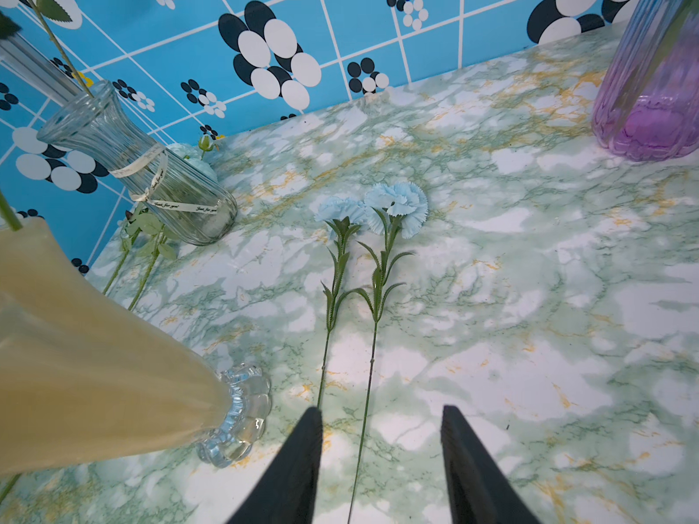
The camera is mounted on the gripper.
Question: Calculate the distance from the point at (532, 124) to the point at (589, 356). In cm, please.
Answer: 27.8 centimetres.

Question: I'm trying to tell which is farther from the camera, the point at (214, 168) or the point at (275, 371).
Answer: The point at (214, 168).

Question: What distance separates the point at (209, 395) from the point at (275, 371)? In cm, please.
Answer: 7.6 centimetres.

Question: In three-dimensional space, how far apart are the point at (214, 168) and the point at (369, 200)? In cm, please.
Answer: 43.5 centimetres.

